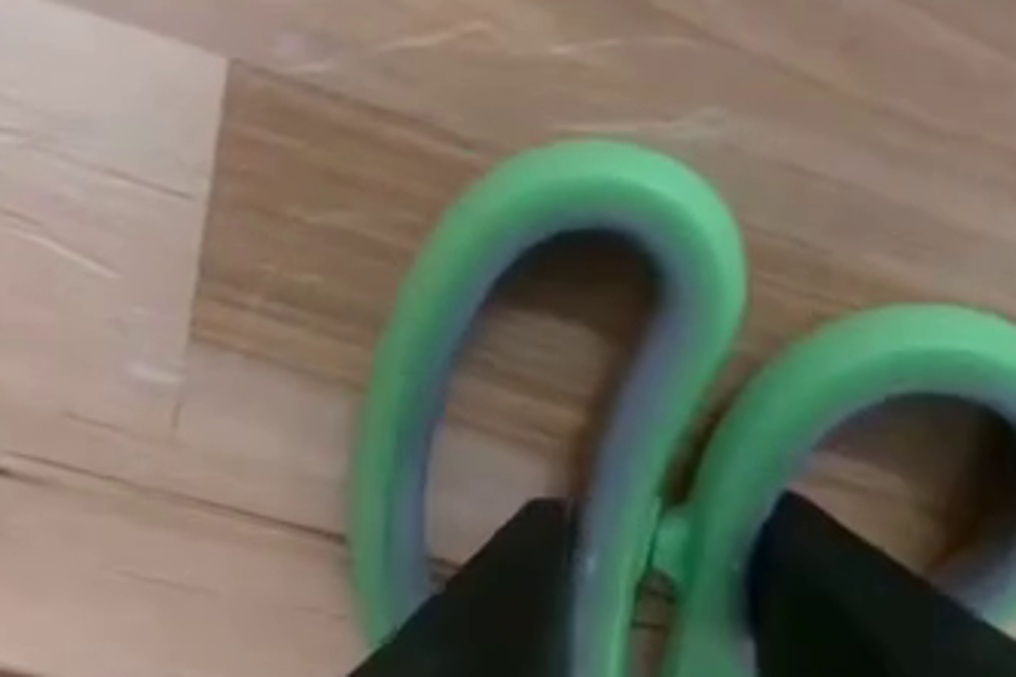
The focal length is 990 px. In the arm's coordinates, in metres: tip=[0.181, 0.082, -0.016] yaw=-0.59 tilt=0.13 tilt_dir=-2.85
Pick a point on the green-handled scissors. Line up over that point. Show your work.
Green-handled scissors: at (559, 175)
Where the gripper would land: (656, 531)
Error right in the picture ~ -0.011 m
Error up in the picture ~ 0.040 m
Picture right, in the arm's axes = (cos(yaw), sin(yaw)) = (cos(-0.59), sin(-0.59)) = (0.831, -0.556)
Picture up, in the arm's axes = (-sin(yaw), cos(yaw)) = (0.556, 0.831)
Move = error right * picture right + error up * picture up = -0.011 * (0.831, -0.556) + 0.040 * (0.556, 0.831) = (0.013, 0.039) m
Goal = tip + move = (0.181, 0.082) + (0.013, 0.039) = (0.194, 0.121) m
Length of the move = sqrt(0.013**2 + 0.039**2) = 0.041 m
Lined up to begin with (within 0.02 m)? 0.041 >= 0.02, so no
